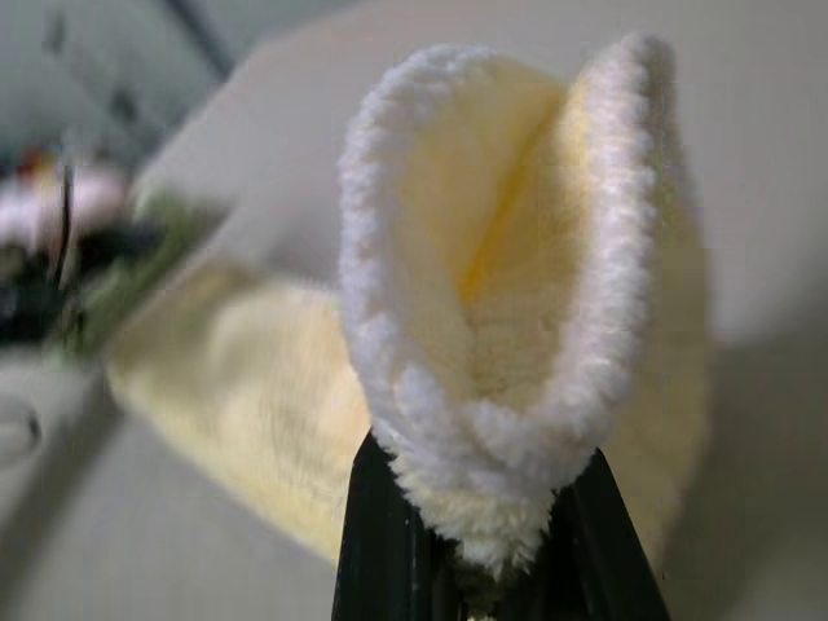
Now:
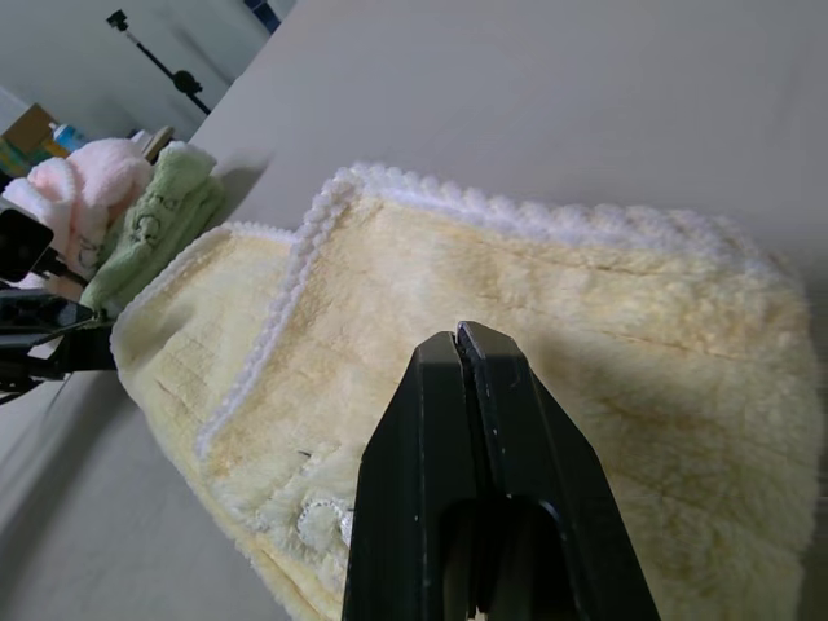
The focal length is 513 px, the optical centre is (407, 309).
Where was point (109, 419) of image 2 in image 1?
[96, 456]
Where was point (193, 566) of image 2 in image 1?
[206, 548]
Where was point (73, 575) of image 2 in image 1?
[80, 583]
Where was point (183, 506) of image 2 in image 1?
[188, 510]
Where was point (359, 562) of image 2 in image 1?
on the gripper
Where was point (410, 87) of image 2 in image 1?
hidden
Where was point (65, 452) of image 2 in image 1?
[49, 489]
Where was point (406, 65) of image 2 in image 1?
hidden
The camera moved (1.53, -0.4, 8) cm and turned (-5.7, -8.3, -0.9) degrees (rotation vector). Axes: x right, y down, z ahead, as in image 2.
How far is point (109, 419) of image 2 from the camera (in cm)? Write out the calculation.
Same point in image 1: (96, 456)
Lens distortion: small
With the camera's turn undone = (96, 456) rotated by (5.7, 8.3, 0.9) degrees = (194, 390)
Parallax in x = 194 - 109 = 85 px
Pixels from centre = 194 - 407 = -213 px
Depth = (focal length * move right - pixels from centre * move ahead) / parallax = (513 * 1.53 - (-213) * 8) / 85 = (784.89 - (-1704)) / 85 = 2488.89 / 85 = 29.3 cm
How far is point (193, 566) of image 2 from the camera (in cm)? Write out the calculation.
Same point in image 1: (206, 548)
Lens distortion: small
With the camera's turn undone = (206, 548) rotated by (5.7, 8.3, 0.9) degrees = (291, 477)
Parallax in x = 291 - 193 = 98 px
Pixels from centre = 291 - 407 = -116 px
Depth = (focal length * move right - pixels from centre * move ahead) / parallax = (513 * 1.53 - (-116) * 8) / 98 = (784.89 - (-928)) / 98 = 1712.89 / 98 = 17.5 cm
